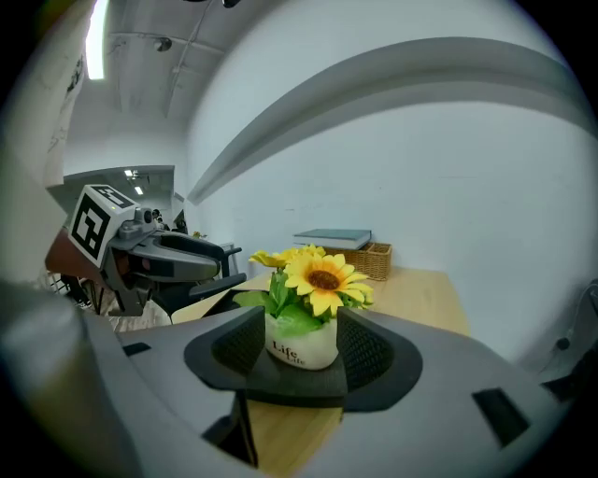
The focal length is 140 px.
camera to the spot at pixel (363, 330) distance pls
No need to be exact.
0.08 metres
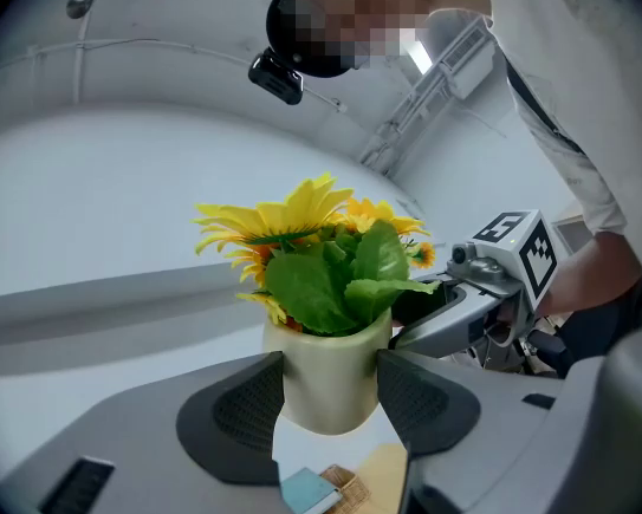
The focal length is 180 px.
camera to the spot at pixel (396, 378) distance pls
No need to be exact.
0.07 metres
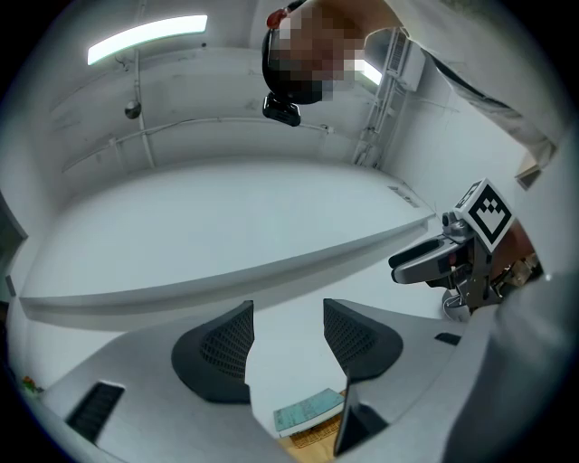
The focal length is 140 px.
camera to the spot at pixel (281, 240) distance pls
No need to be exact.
0.70 metres
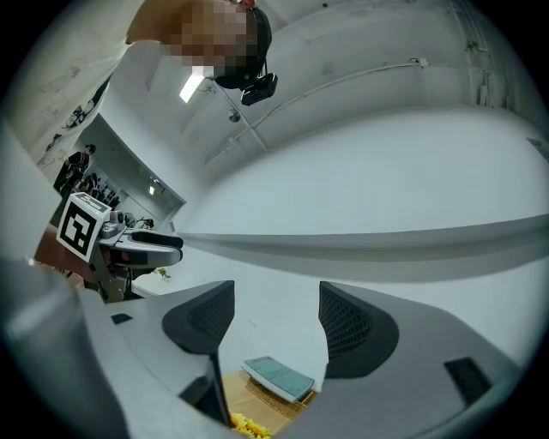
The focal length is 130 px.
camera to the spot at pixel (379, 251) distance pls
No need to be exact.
0.49 metres
